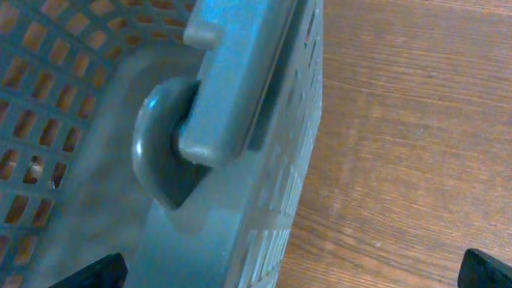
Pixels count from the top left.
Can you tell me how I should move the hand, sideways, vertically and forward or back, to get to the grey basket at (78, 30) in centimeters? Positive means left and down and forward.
(20.5, -3.7, 25.8)
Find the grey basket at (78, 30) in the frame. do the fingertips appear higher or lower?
lower
